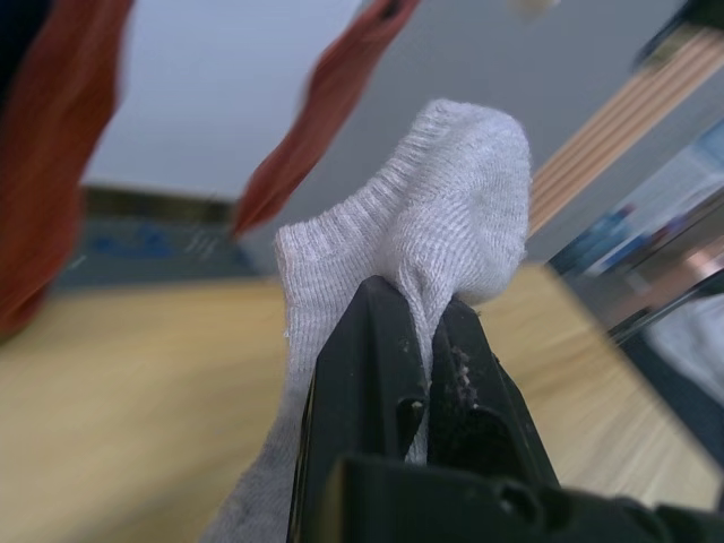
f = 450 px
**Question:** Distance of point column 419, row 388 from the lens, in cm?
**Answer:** 6.2cm

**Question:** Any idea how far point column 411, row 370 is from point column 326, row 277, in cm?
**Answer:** 4.9cm

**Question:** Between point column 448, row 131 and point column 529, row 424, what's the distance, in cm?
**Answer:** 8.1cm

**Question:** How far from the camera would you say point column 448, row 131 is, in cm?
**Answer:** 11.9cm

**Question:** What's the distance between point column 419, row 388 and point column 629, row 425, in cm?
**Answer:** 48.8cm

